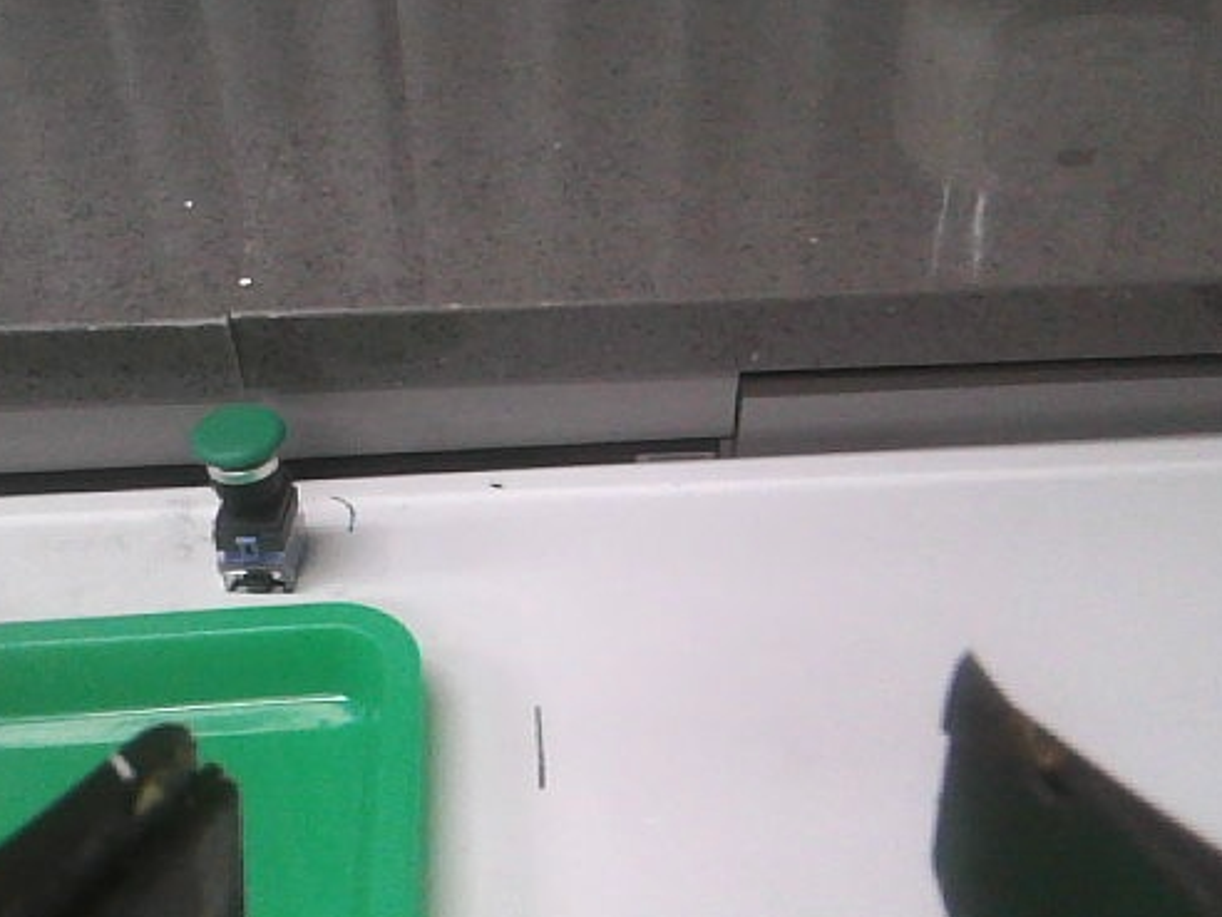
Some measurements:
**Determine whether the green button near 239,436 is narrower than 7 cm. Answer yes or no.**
Yes

